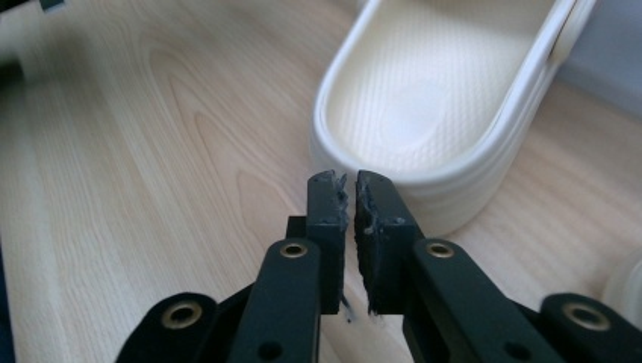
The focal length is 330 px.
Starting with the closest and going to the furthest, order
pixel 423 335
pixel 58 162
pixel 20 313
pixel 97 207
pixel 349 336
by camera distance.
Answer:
pixel 423 335, pixel 349 336, pixel 20 313, pixel 97 207, pixel 58 162

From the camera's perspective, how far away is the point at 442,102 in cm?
16.8

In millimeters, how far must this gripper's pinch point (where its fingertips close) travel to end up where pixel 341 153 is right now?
22

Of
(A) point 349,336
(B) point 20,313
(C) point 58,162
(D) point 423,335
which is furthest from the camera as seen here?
(C) point 58,162

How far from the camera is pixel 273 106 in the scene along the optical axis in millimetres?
205

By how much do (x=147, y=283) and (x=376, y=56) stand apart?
0.165 m

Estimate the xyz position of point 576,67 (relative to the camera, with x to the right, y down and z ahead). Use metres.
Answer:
(0.140, -0.062, 0.179)

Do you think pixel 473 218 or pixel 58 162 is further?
pixel 58 162

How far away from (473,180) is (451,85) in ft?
0.256

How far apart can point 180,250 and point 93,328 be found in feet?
0.161

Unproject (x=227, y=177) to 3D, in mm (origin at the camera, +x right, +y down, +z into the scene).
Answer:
(-51, -2, 181)

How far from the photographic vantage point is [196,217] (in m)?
0.171

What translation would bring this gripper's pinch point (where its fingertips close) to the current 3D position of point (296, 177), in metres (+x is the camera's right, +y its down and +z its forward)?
(-0.022, -0.008, 0.063)

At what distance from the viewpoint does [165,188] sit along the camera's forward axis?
7.20 inches

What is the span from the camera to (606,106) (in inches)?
6.83

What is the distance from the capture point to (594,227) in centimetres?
14.2

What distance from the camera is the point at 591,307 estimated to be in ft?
0.186

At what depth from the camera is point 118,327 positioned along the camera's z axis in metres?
0.146

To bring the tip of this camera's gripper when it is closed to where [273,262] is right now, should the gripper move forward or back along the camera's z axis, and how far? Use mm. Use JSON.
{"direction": "back", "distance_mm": 45}

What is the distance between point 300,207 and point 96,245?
10.9 centimetres

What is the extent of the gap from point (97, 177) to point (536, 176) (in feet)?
0.784

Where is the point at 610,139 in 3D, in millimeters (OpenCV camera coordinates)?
(145, -21, 163)

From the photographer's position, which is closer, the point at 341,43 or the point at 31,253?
the point at 31,253

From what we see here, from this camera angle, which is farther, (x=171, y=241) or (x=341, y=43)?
(x=341, y=43)

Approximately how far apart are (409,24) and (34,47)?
0.308 m

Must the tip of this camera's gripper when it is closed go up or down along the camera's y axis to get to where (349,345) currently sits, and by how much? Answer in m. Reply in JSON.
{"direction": "down", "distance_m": 0.059}

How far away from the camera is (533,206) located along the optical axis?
0.493ft
